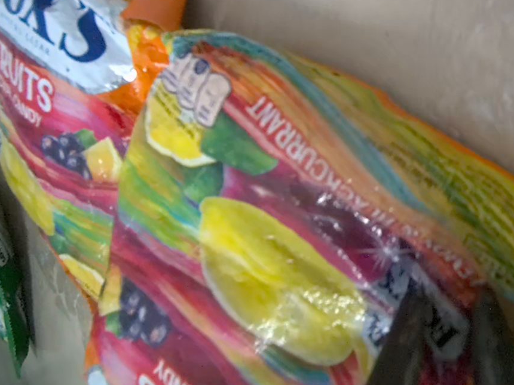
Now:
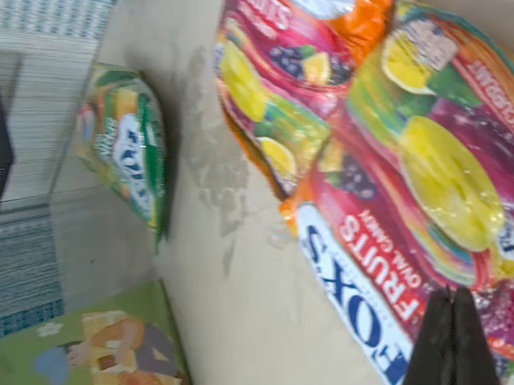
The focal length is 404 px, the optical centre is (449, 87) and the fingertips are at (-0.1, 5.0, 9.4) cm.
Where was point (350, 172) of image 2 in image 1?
[132, 307]
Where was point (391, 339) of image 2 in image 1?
out of view
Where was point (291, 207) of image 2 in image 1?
[84, 373]
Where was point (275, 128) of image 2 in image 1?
[70, 243]
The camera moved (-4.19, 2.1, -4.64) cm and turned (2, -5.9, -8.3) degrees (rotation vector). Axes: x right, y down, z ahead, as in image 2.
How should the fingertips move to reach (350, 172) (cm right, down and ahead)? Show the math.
In image 1: (132, 307)
Lens distortion: small
Corrected for the turn = (132, 307) rotated by (-2, 5.9, 8.3) degrees = (163, 265)
Shift in x = 163 − 350 = -187 px
Pixels from centre = 163 − 449 = -286 px
Depth = (focal length × move right − pixels from centre × move ahead) / shift = (404 × (-4.19) − (-286) × (-4.64)) / (-187) = (-1692.76 − 1327.04) / (-187) = -3019.8 / (-187) = 16.1 cm
Right of the camera ≈ -3.9 cm
Down from the camera ≈ 3.2 cm
Offset = (right, down, depth) − fingertips = (-3.9, 3.2, 16.1) − (-0.1, 5.0, 9.4) = (-3.8, -1.8, 6.7) cm
Between the fingers? no
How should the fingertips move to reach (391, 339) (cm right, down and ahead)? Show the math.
In image 1: out of view, so can't triangulate
Estimated depth ≈ 15.4 cm
Right of the camera ≈ -2.2 cm
Down from the camera ≈ 9.0 cm
Offset = (right, down, depth) − fingertips = (-2.2, 9.0, 15.4) − (-0.1, 5.0, 9.4) = (-2.1, 4.0, 6.0) cm
Between the fingers? no
